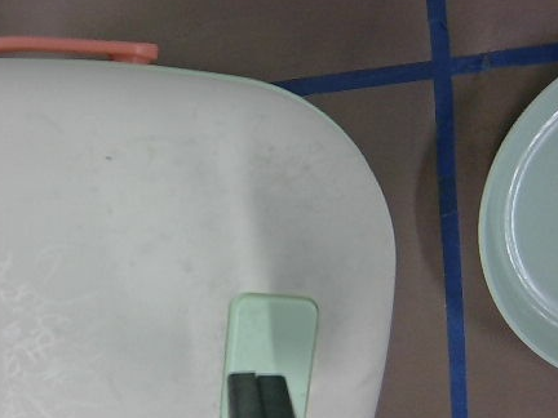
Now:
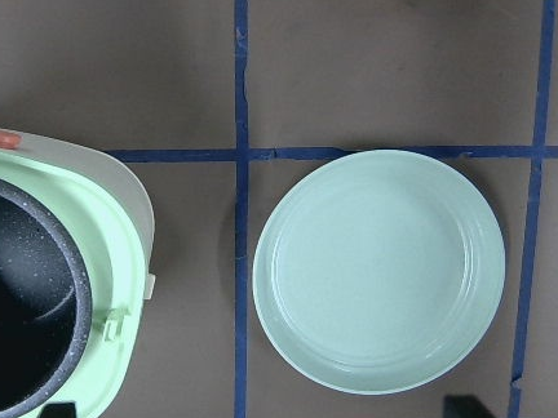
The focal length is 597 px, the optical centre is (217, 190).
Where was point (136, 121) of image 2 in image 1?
[287, 40]
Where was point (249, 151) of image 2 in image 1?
[452, 62]
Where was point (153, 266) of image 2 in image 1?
hidden
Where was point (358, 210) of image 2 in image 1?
out of view
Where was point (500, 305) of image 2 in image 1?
out of view
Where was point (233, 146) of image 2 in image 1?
[427, 57]
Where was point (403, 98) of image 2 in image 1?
out of view
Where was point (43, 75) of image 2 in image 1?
out of view
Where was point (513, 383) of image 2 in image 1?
out of view
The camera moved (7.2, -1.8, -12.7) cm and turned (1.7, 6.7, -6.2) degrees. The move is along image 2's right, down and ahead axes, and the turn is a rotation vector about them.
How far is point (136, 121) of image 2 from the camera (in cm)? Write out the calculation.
In image 1: (287, 40)
Lens distortion: small
Corrected for the turn = (287, 40) rotated by (-1.7, -6.7, 6.2) degrees = (231, 64)
Shift in x = 231 - 136 = 95 px
Pixels from centre = 231 - 217 = 14 px
Depth = (focal length * move right - pixels from centre * move ahead) / shift = (597 * 7.2 - 14 * (-12.7)) / 95 = (4298.4 - (-177.8)) / 95 = 4476.2 / 95 = 47.1 cm
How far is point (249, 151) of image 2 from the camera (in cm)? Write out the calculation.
In image 1: (452, 62)
Lens distortion: small
Corrected for the turn = (452, 62) rotated by (-1.7, -6.7, 6.2) degrees = (384, 106)
Shift in x = 384 - 249 = 135 px
Pixels from centre = 384 - 217 = 167 px
Depth = (focal length * move right - pixels from centre * move ahead) / shift = (597 * 7.2 - 167 * (-12.7)) / 135 = (4298.4 - (-2120.9)) / 135 = 6419.3 / 135 = 47.6 cm
